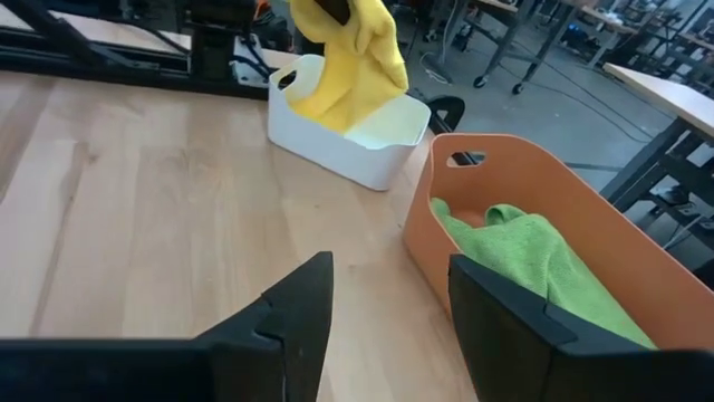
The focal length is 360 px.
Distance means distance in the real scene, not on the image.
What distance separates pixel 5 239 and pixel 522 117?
348.1cm

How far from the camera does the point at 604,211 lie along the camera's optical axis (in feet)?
1.209

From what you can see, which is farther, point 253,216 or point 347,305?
point 253,216

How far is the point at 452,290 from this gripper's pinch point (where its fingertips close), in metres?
0.019

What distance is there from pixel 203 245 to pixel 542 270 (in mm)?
292

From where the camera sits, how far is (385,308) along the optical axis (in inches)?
13.18

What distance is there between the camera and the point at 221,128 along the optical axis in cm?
44.9

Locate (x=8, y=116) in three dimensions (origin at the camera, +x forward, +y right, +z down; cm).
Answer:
(35.6, -34.9, -8.5)

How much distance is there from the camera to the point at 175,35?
56.4cm

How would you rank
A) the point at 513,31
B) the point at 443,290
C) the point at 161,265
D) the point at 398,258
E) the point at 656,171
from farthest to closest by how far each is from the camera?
the point at 513,31 → the point at 656,171 → the point at 398,258 → the point at 443,290 → the point at 161,265

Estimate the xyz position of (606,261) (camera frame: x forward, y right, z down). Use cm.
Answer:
(37.1, 25.6, 6.2)

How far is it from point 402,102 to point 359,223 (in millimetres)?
198

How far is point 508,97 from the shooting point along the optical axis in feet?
11.398

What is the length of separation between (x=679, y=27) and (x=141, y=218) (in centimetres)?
588.0

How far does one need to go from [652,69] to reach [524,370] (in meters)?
5.777

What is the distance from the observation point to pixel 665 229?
2430mm

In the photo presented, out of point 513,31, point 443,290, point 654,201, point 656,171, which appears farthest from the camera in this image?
point 513,31

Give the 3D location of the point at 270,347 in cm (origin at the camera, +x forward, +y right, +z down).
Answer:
(5.3, -1.3, 2.2)

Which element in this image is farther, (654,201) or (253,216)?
(654,201)

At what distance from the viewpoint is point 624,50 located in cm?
455.7

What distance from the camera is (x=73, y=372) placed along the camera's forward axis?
0.115 ft

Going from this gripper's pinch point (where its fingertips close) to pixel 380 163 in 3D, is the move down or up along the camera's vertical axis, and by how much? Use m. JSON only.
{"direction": "up", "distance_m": 0.064}

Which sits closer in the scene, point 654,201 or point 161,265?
point 161,265

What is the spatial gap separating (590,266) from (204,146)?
446mm

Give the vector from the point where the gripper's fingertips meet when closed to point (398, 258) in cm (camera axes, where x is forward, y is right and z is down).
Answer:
(27.7, 3.2, 4.1)

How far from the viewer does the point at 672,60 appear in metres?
4.207

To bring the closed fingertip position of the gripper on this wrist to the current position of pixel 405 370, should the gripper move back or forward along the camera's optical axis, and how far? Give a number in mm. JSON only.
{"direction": "forward", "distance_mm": 187}
